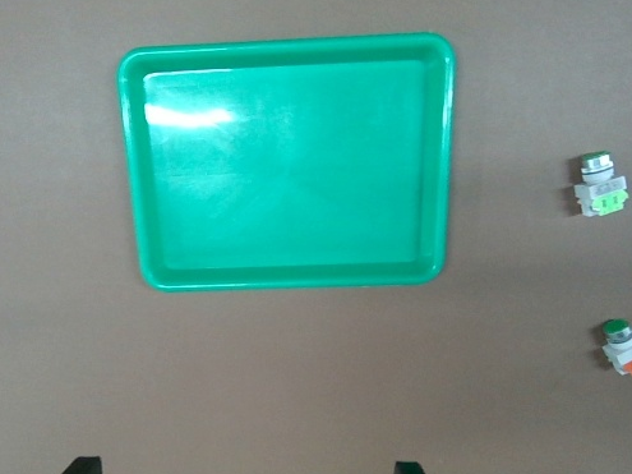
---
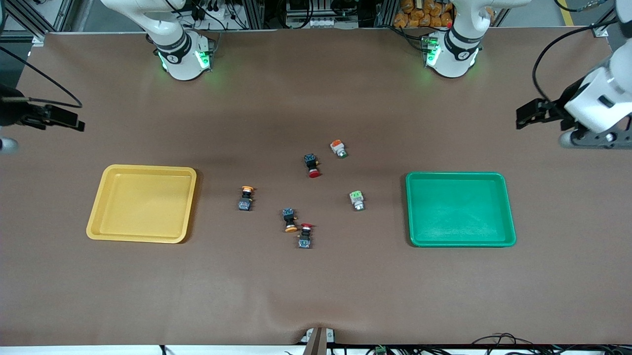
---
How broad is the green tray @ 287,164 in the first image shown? 33.6cm
